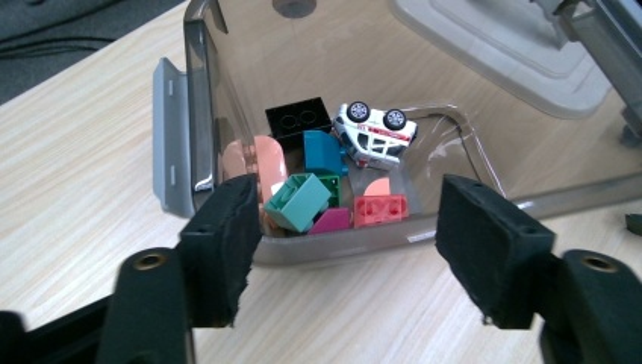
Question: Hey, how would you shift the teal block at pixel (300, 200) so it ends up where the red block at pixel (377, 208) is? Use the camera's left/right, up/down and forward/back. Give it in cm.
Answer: Right by 5.1cm, down by 0.7cm and forward by 3.1cm.

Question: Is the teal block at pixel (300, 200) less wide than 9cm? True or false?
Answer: True.

